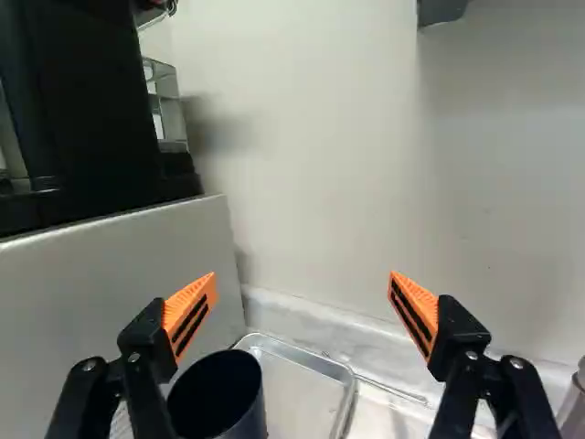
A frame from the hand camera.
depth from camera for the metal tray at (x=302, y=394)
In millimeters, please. around 362 millimeters
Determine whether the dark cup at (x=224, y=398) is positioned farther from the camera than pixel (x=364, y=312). no
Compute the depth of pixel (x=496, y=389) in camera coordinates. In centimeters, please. around 10.0 centimeters
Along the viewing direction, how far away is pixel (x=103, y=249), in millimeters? around 229 millimeters
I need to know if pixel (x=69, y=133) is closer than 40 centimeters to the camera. yes
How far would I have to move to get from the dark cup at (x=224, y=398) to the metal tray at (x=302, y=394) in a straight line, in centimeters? around 16.2 centimeters
